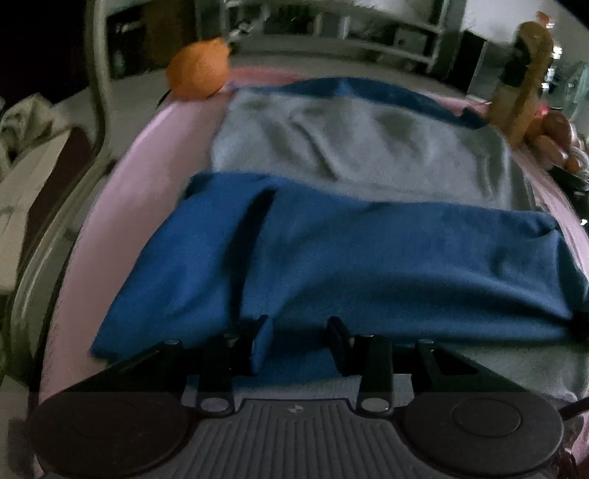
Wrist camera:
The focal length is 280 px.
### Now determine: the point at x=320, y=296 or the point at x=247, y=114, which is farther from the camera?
point at x=247, y=114

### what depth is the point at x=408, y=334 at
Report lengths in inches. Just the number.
6.1

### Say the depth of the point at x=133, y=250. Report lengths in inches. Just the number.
7.5

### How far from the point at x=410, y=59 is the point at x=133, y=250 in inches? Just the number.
96.5

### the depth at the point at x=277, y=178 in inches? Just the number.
7.9

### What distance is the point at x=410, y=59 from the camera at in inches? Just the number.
65.4

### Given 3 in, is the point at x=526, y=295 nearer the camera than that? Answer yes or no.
no

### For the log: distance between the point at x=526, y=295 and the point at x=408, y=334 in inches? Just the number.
4.9

